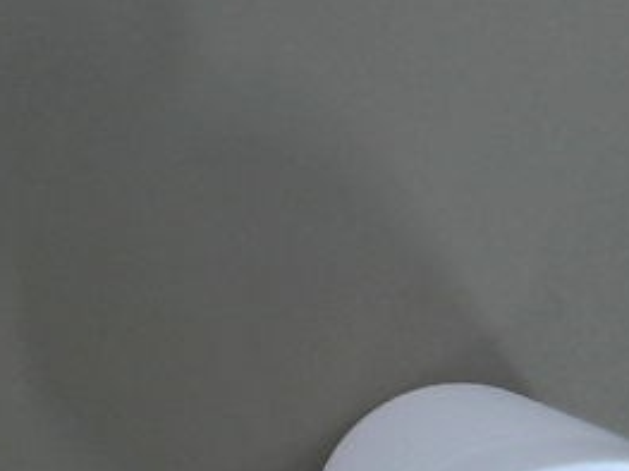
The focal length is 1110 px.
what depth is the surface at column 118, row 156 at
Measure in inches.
About 8.3 inches.
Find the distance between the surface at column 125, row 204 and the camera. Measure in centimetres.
About 21.2 centimetres.
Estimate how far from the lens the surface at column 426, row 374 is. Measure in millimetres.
About 222 millimetres.
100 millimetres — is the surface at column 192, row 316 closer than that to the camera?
No.
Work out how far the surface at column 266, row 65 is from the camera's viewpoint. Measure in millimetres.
About 211 millimetres.
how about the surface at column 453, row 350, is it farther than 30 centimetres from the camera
No.
